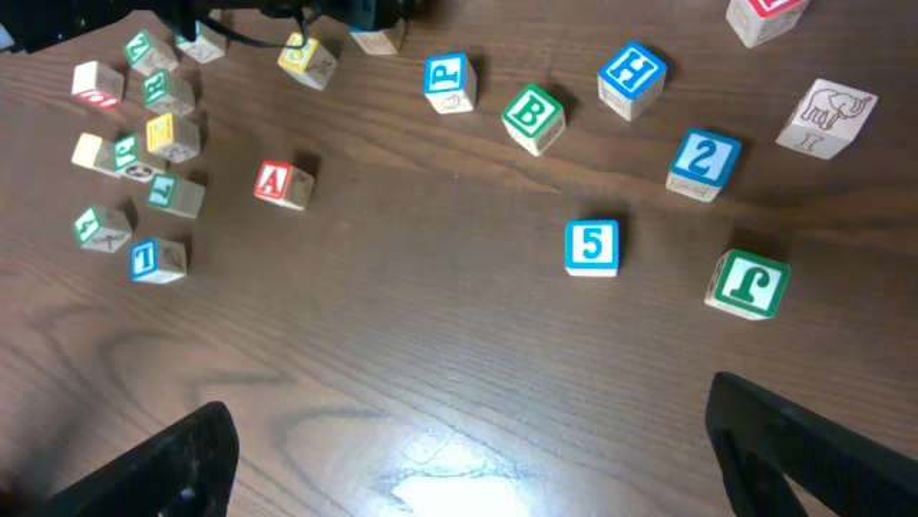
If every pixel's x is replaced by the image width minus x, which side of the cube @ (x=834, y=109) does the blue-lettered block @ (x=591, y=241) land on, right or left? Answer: right
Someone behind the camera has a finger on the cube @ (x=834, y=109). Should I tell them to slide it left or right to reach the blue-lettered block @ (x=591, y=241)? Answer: left
